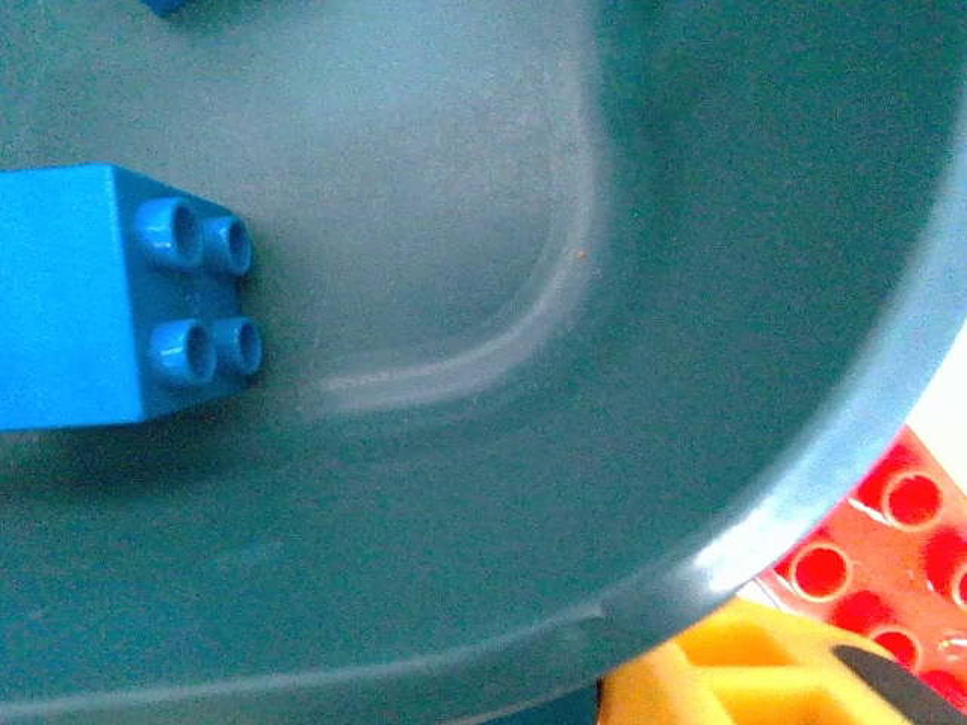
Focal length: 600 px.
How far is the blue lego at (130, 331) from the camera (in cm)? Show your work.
Actual span: about 3.1 cm
Edges: (130, 172), (130, 422)
Span in pixels = 422 - 172 = 250 px
Depth = focal length * actual span / span in pixels = 600 * 3.1 / 250 = 7.4 cm
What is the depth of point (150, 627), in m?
0.05
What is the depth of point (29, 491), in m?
0.09
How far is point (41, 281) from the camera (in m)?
0.07
